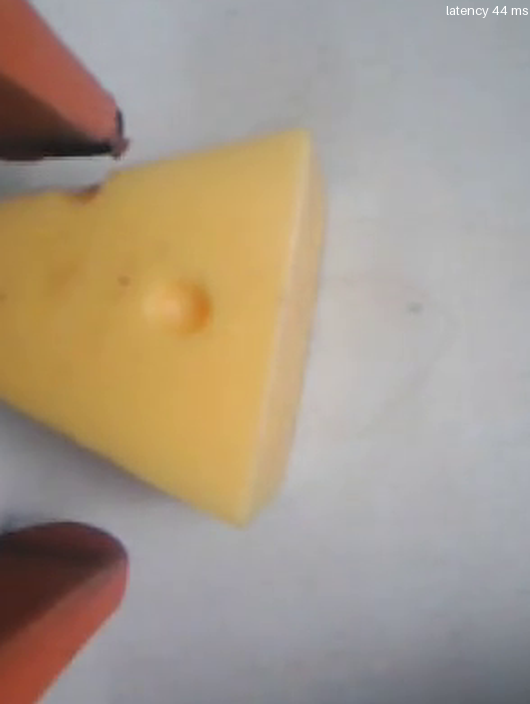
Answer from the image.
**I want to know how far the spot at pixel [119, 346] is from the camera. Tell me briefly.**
About 11 centimeters from the camera.

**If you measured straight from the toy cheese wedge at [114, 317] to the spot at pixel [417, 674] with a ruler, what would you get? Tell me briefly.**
Approximately 7 centimeters.

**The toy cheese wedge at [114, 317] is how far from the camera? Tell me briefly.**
Estimated at 11 centimeters.

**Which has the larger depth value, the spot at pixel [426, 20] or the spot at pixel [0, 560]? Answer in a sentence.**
The spot at pixel [426, 20] is farther.

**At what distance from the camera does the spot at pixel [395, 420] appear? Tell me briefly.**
Around 14 centimeters.

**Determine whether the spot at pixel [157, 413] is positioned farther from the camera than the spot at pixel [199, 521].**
Nope.

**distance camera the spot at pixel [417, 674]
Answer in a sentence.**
Its depth is about 14 centimeters.

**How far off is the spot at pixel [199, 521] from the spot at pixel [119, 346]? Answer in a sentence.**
It's about 4 centimeters.

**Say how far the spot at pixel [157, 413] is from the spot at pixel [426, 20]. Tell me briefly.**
8 centimeters or so.

